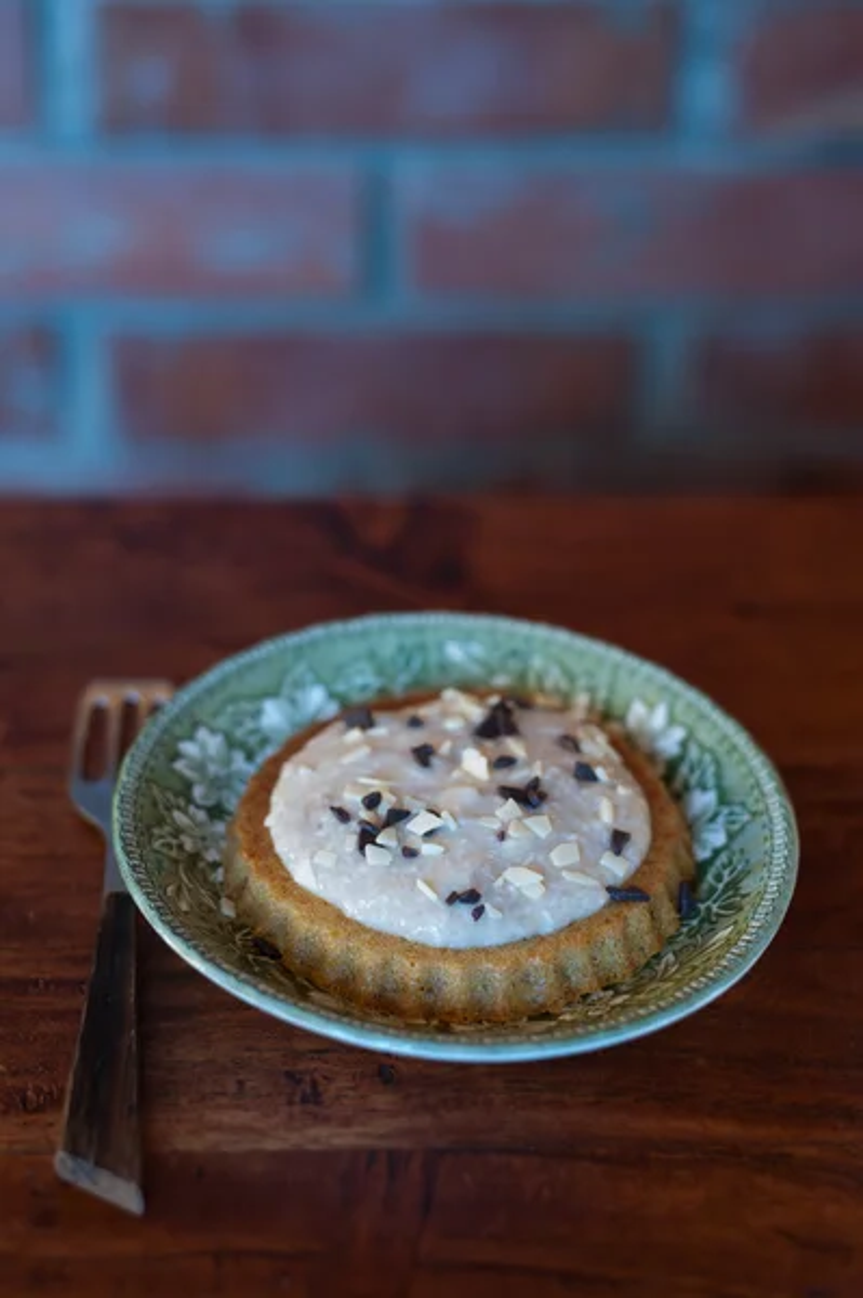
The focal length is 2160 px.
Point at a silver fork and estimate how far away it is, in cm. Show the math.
Location: (115, 963)
Edge pixels: (102, 1197), (111, 682)
Apparent size = √((111 - 102)² + (1197 - 682)²) = 515 px
Real size ≈ 11.6 cm
Depth = focal length · real size / apparent size = 2160 · 11.6 / 515 = 48.7 cm
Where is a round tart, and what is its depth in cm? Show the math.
Location: (459, 855)
Edge pixels: (226, 855), (688, 859)
Apparent size = √((688 - 226)² + (859 - 855)²) = 462 px
Real size ≈ 10.9 cm
Depth = focal length · real size / apparent size = 2160 · 10.9 / 462 = 51.0 cm
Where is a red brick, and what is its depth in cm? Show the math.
Location: (373, 386)
Edge pixels: (117, 390), (628, 386)
Apparent size = √((628 - 117)² + (390 - 386)²) = 511 px
Real size ≈ 22.5 cm
Depth = focal length · real size / apparent size = 2160 · 22.5 / 511 = 95.1 cm
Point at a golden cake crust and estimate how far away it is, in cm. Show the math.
Location: (446, 968)
Edge pixels: (239, 911), (675, 929)
Apparent size = √((675 - 239)² + (929 - 911)²) = 436 px
Real size ≈ 10.0 cm
Depth = focal length · real size / apparent size = 2160 · 10.0 / 436 = 49.5 cm
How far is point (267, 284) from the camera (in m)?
0.918
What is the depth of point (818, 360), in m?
0.964
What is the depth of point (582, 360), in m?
0.954
